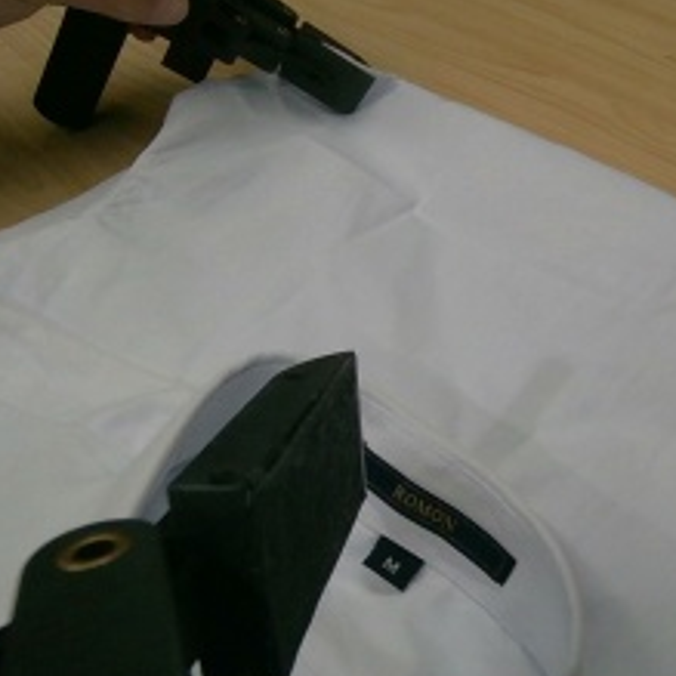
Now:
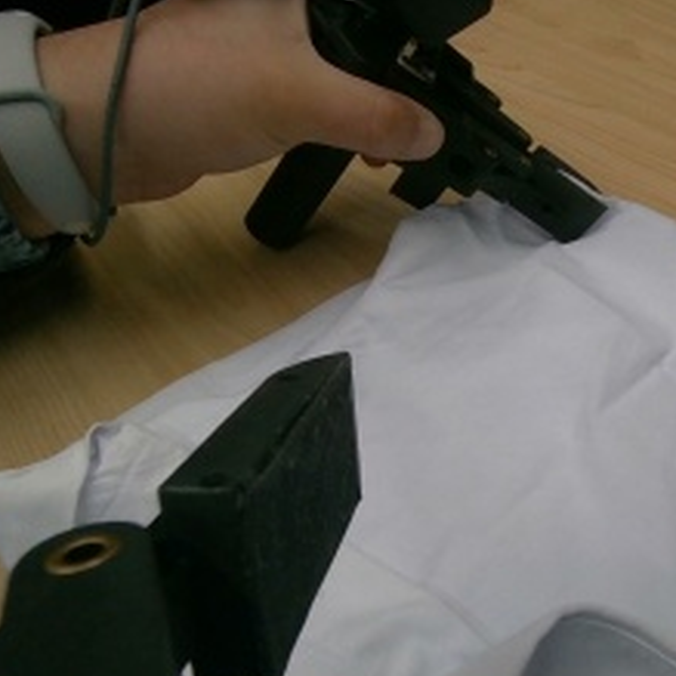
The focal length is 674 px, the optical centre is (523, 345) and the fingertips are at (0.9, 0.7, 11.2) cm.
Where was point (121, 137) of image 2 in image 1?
out of view
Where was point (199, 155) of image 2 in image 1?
out of view
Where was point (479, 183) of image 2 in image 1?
[238, 51]
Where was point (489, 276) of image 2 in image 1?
[266, 144]
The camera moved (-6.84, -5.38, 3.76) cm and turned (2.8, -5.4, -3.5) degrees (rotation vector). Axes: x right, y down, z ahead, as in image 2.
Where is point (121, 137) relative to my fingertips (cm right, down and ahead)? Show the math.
Same point in image 1: out of view, so can't triangulate
Estimated depth ~ 21.1 cm
Right of the camera = (x - centre x) * depth / focal length = (121 - 523) * 21.1 / 674 = -12.6 cm
Down from the camera = (y - centre y) * depth / focal length = (137 - 345) * 21.1 / 674 = -6.5 cm
From the fingertips = (right, down, depth) - fingertips = (-12.6, -6.5, 21.1) - (0.9, 0.7, 11.2) = (-13.5, -7.2, 9.9) cm
Is that point where the fingertips would close? no
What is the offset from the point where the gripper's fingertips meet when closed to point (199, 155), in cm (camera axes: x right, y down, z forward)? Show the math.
Same point in image 1: out of view, so can't triangulate
Estimated depth ~ 22.2 cm
Right of the camera = (x - centre x) * depth / focal length = (199 - 523) * 22.2 / 674 = -10.7 cm
Down from the camera = (y - centre y) * depth / focal length = (155 - 345) * 22.2 / 674 = -6.3 cm
From the fingertips = (right, down, depth) - fingertips = (-10.7, -6.3, 22.2) - (0.9, 0.7, 11.2) = (-11.6, -7.0, 11.0) cm
Is that point where the fingertips would close? no
